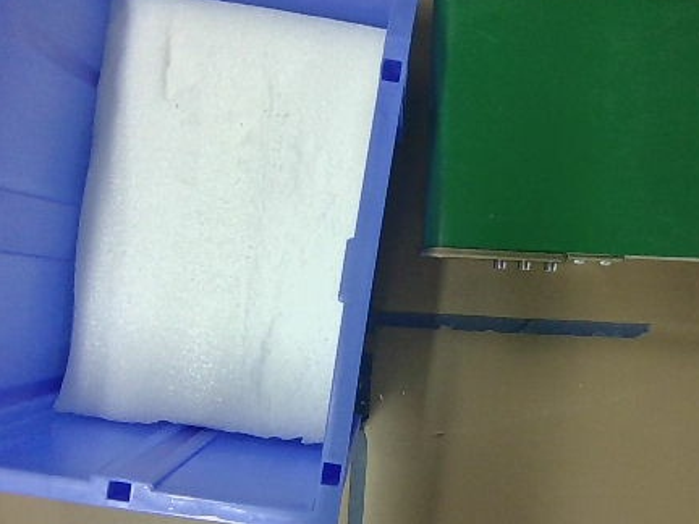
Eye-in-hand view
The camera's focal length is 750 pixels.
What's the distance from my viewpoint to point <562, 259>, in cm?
40.7cm.
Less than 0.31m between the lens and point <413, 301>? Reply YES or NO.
NO.
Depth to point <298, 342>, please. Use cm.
45.4cm.
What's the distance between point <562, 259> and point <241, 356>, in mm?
197mm.
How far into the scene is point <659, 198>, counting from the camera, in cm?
40.5cm.
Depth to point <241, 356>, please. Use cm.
45.5cm.
